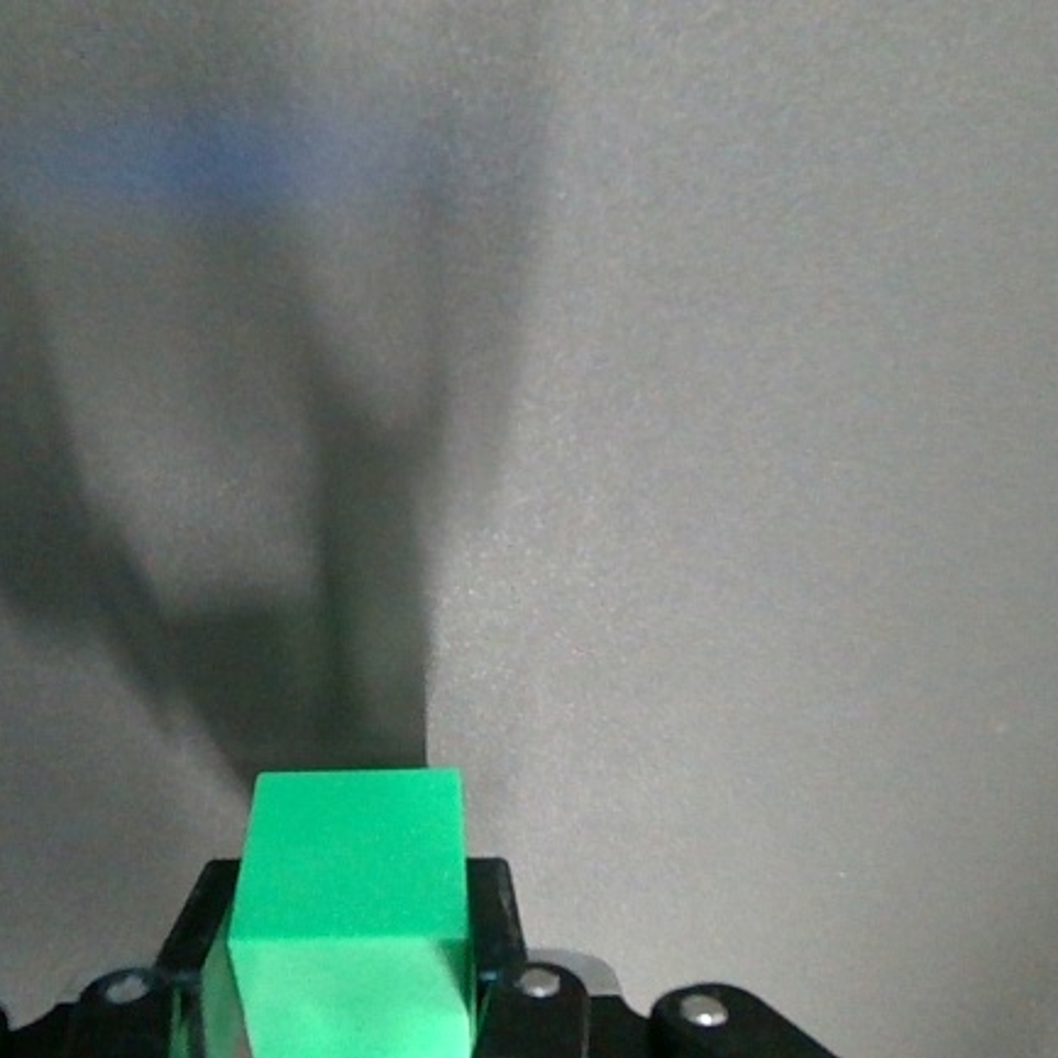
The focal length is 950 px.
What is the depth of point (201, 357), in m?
0.141
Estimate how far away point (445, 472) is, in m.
0.156
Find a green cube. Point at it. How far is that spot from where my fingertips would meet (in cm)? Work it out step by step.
Where the fingertips would meet: pixel (358, 955), depth: about 16.4 cm
Green cube: pixel (348, 922), depth: about 13.5 cm
Forward = object depth - fingertip depth = 13.5 - 16.4 = -2.9 cm
Right of the fingertips: about 0.0 cm
Down from the fingertips: about -1.6 cm
Distance = sqrt(forward^2 + right^2 + down^2) = sqrt((-2.9)^2 + 0.0^2 + (-1.6)^2) = 3.3 cm
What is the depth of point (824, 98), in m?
0.131
